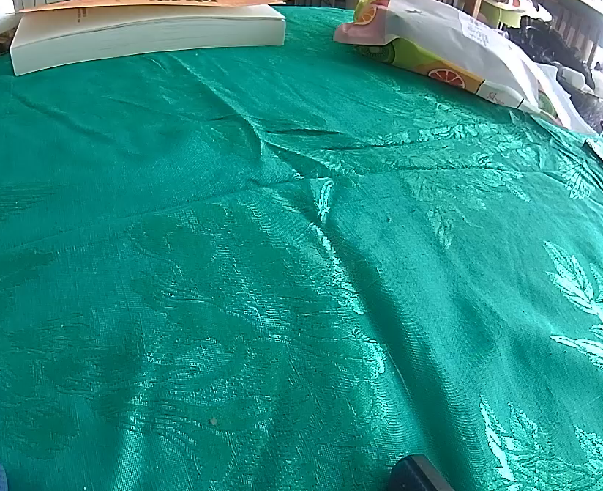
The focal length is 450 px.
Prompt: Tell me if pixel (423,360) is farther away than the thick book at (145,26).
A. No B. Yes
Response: A

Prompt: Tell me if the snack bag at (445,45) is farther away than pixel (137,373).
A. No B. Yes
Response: B

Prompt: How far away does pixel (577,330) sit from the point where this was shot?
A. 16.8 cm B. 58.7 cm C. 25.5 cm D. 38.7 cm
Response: A

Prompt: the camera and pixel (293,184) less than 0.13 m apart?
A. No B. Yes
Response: A

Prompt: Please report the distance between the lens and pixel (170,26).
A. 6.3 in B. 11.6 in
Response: B

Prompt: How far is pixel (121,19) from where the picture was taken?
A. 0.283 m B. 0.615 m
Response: A

